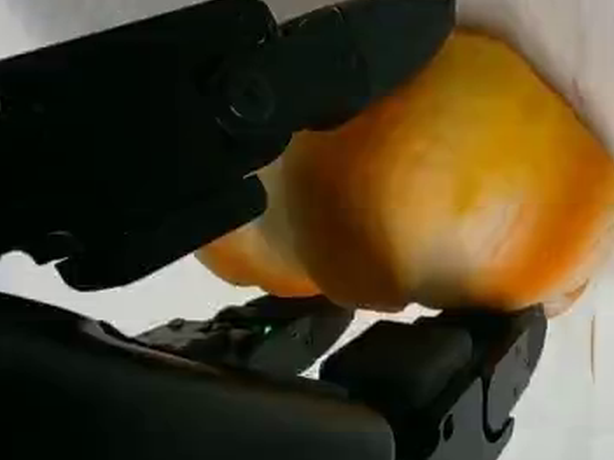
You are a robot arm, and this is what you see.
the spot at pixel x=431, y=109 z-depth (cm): 11.6
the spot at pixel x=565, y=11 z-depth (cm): 13.4
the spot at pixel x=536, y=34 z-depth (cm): 14.0
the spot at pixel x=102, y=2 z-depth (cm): 17.5
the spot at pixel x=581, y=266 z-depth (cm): 13.7
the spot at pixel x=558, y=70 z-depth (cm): 14.3
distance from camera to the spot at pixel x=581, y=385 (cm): 21.9
